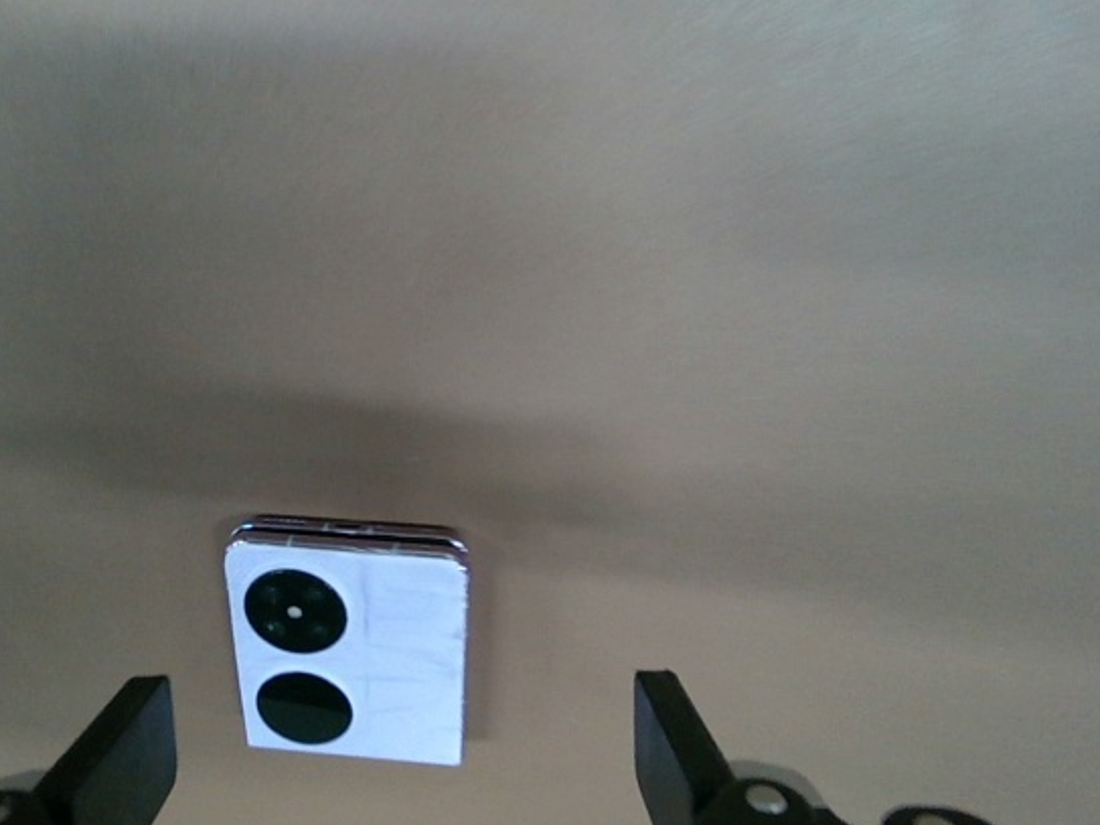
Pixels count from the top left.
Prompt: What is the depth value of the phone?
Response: approximately 23.3 cm

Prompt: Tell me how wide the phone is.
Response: approximately 7.1 cm

